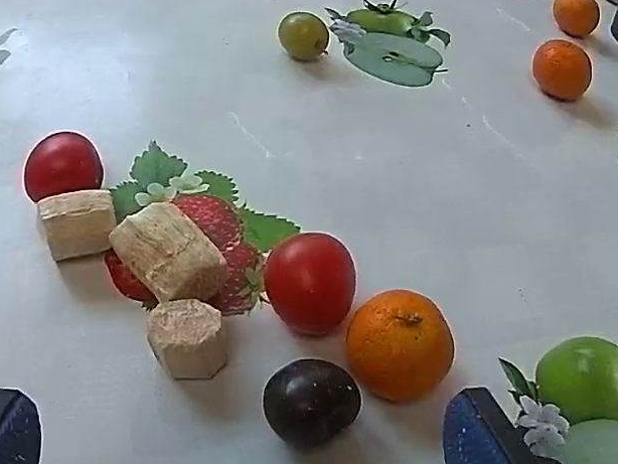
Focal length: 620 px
left or right: which way does the red tomato located at (312, 267) go to reach the green fruit located at (581, 376)? Answer in JSON.
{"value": "right"}
If the green fruit located at (581, 376) were picked up and set down at the orange located at (402, 349), which way would it have moved across the image: left or right? Answer in JSON.
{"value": "left"}
Based on the image, is the red tomato located at (312, 267) less than 0.8 in across? Answer in JSON.
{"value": false}
Which way in the image, up or down, should the robot move the red tomato located at (312, 267) to put it at the green fruit located at (581, 376)? Answer in JSON.
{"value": "down"}
Assuming the red tomato located at (312, 267) stays put, should the orange located at (402, 349) be carried down or up in the picture to reach it? Answer in JSON.
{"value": "up"}
